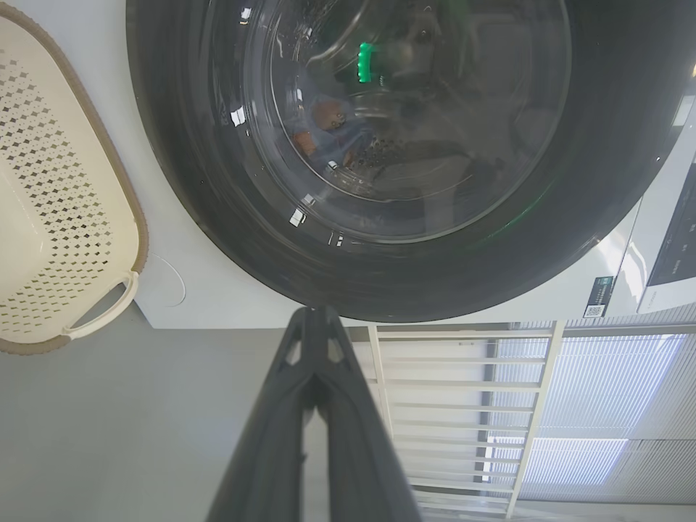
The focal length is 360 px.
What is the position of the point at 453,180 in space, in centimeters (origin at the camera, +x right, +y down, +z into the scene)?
(10.9, -8.3, 37.1)

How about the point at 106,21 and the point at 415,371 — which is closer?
the point at 106,21

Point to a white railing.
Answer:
(462, 406)

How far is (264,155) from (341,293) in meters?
0.17

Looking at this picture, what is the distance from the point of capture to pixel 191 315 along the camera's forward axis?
0.53 metres

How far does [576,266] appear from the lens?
1.325 feet

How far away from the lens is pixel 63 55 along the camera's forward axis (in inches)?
12.52

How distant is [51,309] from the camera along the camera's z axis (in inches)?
13.69

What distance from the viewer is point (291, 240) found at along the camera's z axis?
0.39m

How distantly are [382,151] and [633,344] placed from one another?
1.54 meters

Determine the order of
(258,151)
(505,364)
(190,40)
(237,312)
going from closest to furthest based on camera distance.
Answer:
(190,40)
(258,151)
(237,312)
(505,364)

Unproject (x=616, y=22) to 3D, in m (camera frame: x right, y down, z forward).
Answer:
(0.199, -0.177, 0.258)

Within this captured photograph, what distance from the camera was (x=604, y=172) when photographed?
312 millimetres

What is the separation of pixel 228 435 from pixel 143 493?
0.29m

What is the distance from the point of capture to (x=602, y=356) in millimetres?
1458

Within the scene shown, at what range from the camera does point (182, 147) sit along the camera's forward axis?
1.069 ft

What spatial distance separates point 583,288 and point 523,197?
0.515ft

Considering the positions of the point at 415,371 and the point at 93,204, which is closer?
the point at 93,204
